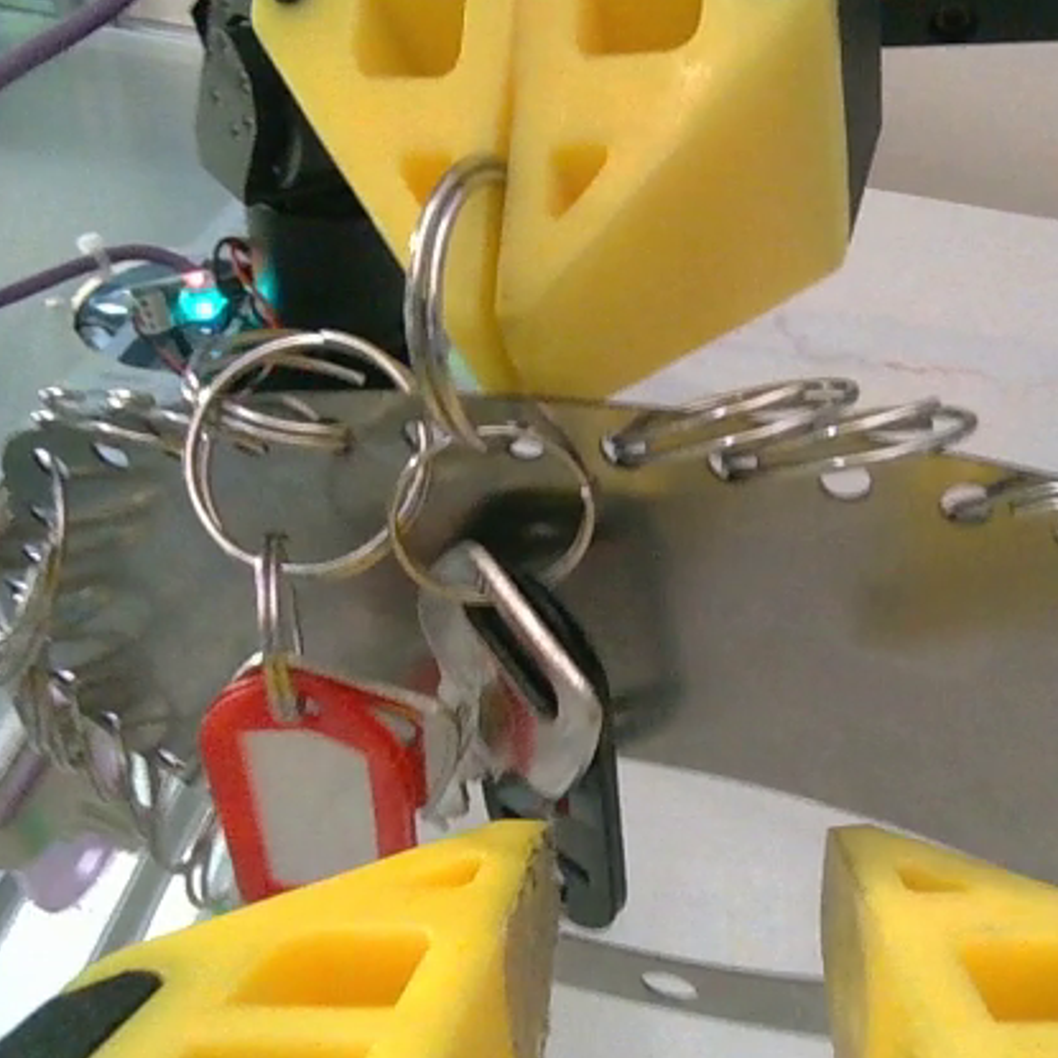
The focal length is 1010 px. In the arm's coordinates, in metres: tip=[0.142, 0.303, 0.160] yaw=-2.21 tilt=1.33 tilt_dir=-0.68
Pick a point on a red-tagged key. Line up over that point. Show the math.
Red-tagged key: pixel (312, 794)
Spot straight below the gripper: below the picture
Gap right in the picture: about -0.039 m
Gap up in the picture: about 0.011 m
Picture right, in the arm's axes = (cos(yaw), sin(yaw)) = (cos(-2.21), sin(-2.21)) = (-0.597, -0.803)
Picture up, in the arm's axes = (-sin(yaw), cos(yaw)) = (0.803, -0.597)
Move = gap right * picture right + gap up * picture up = -0.039 * (-0.597, -0.803) + 0.011 * (0.803, -0.597) = (0.032, 0.025) m
Goal = tip + move = (0.142, 0.303) + (0.032, 0.025) = (0.174, 0.328) m
Distance to move = sqrt(0.032^2 + 0.025^2) = 0.041 m
Lined up to begin with (within 0.02 m)? 0.041 >= 0.02, so no
